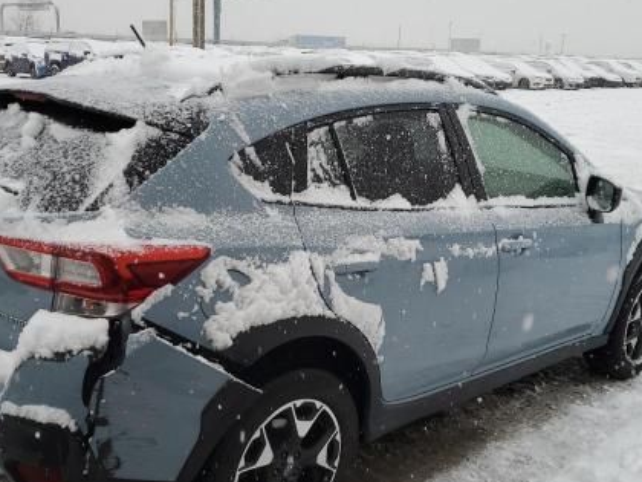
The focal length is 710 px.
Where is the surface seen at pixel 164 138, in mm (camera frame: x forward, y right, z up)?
(2195, -485, 316)

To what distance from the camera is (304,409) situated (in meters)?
2.44

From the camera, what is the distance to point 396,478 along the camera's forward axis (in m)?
3.10

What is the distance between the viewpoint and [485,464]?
3.25 meters

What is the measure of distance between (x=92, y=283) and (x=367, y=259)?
0.99m

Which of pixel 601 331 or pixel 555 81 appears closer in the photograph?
pixel 601 331

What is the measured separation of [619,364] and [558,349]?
0.71 metres

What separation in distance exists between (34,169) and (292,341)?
991 millimetres

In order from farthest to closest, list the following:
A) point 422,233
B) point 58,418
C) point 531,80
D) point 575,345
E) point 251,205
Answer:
point 531,80 > point 575,345 > point 422,233 > point 251,205 > point 58,418

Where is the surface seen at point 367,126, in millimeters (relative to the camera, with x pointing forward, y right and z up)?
(2708, 174, 429)

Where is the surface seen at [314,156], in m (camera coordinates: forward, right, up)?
(2.51, -0.03, 0.29)

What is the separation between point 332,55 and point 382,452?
5.93 ft

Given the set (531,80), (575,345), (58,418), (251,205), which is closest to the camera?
(58,418)

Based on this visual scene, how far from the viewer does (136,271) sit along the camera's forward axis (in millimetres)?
1955

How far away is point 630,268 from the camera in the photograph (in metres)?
4.01

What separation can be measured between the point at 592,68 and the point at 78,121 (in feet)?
132

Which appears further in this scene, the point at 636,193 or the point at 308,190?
the point at 636,193

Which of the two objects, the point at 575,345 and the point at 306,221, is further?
the point at 575,345

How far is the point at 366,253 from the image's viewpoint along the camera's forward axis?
2.52 metres

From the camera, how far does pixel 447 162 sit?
299 centimetres

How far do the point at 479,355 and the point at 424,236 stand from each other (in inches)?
27.8

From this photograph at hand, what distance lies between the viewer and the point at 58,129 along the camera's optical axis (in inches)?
92.3

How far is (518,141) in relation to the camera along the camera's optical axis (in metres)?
3.50
